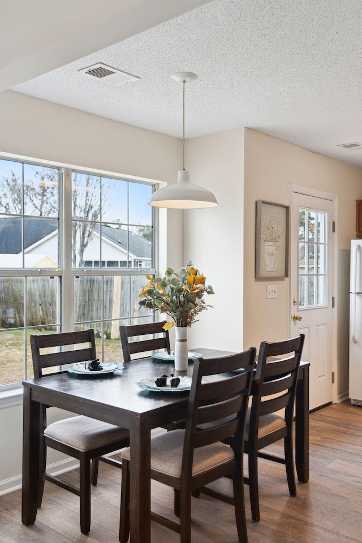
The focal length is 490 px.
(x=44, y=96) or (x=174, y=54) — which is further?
(x=44, y=96)

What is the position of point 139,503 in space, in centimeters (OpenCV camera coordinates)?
(-18, 101, 212)

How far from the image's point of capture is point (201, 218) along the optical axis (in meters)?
4.29

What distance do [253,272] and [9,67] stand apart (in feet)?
8.71

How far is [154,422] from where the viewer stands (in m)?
2.21

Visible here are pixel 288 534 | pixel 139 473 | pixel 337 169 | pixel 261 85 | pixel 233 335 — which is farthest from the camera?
pixel 337 169

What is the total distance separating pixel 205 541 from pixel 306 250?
9.89 ft

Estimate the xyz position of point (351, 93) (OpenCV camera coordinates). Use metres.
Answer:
(1.11, -1.16, 3.16)

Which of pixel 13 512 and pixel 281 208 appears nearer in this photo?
pixel 13 512

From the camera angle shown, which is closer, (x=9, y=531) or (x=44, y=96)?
(x=9, y=531)

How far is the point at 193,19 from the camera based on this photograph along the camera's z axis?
2.21 meters

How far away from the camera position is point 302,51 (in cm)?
255

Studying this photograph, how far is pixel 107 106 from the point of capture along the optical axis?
3.46 m

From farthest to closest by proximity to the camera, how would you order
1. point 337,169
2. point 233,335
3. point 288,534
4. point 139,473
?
point 337,169 → point 233,335 → point 288,534 → point 139,473

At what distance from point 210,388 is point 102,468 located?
1670 mm

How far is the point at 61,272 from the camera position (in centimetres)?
354

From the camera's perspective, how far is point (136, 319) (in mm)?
4098

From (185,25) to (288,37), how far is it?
0.52 metres

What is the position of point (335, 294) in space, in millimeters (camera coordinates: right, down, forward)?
(1663, 252, 5230)

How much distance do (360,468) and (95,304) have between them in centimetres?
228

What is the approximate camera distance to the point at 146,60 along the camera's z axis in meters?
2.67

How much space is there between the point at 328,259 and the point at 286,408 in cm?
249

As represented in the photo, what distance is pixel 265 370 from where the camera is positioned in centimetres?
271
